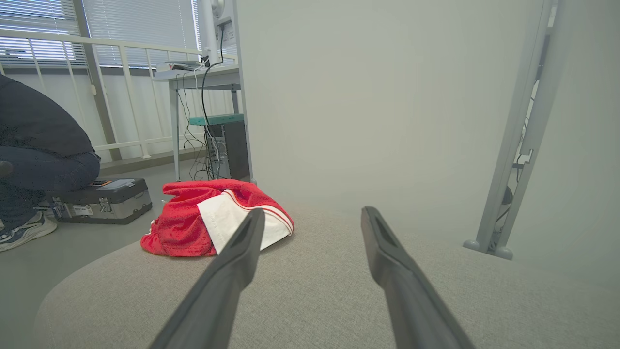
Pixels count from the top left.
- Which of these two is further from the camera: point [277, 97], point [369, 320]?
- point [277, 97]
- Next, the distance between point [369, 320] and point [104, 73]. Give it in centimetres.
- Somewhere around 305.3 cm.
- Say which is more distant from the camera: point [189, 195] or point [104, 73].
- Point [104, 73] is further.
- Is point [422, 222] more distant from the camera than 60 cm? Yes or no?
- yes
